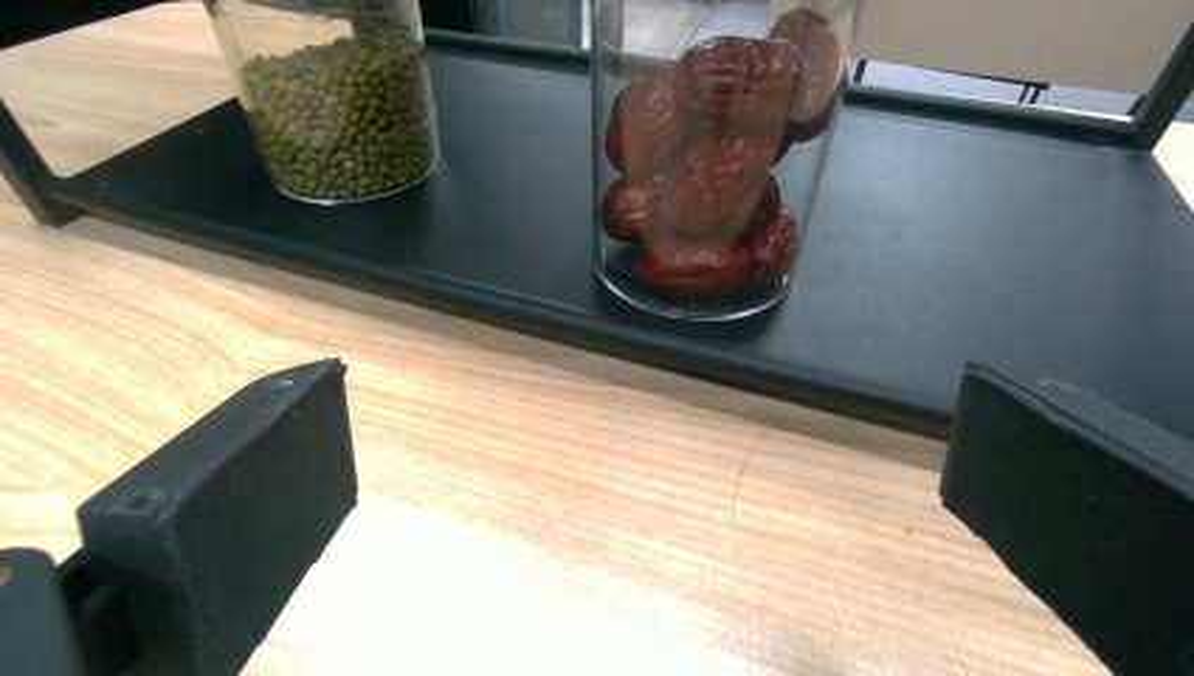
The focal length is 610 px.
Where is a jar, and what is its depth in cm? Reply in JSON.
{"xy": [719, 74], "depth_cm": 13.4}
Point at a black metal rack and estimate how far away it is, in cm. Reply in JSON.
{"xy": [998, 252], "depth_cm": 20.0}
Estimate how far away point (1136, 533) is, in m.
0.06
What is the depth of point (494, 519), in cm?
13.6
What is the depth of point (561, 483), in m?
0.14
